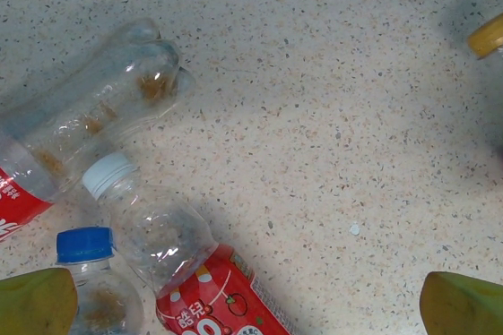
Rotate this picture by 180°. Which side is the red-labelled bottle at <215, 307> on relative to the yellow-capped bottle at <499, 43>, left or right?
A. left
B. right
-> B
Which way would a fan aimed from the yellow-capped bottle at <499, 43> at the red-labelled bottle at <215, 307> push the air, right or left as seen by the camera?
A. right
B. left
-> B
